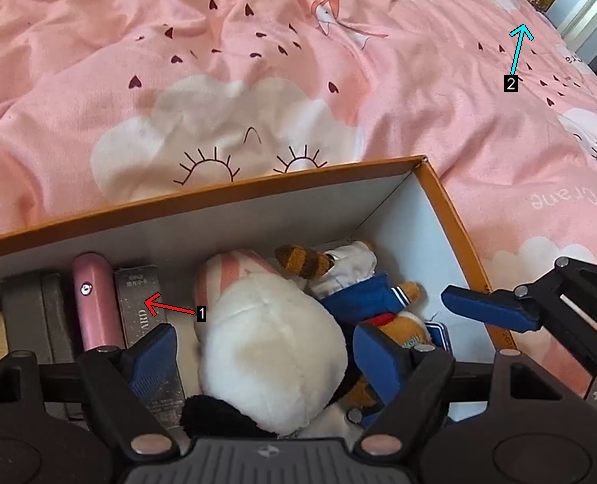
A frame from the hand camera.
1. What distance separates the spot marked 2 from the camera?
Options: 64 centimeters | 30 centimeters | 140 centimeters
64 centimeters
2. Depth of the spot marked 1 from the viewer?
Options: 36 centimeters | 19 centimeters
19 centimeters
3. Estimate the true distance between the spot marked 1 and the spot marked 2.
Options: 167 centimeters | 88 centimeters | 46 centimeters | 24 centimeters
88 centimeters
